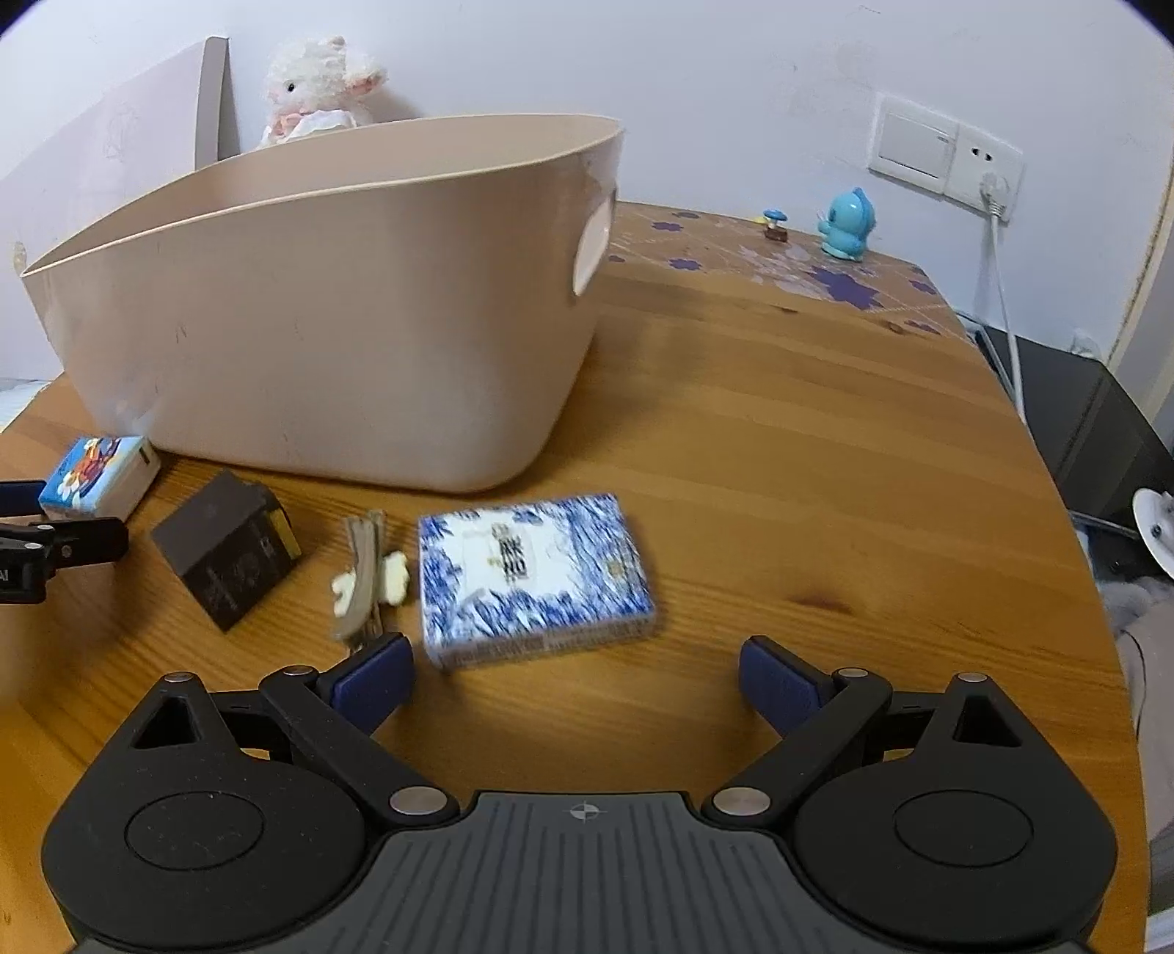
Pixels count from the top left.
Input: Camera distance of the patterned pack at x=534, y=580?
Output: 0.150 m
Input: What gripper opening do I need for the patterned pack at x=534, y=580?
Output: 0.045 m
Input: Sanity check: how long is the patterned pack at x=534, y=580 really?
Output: 0.064 m
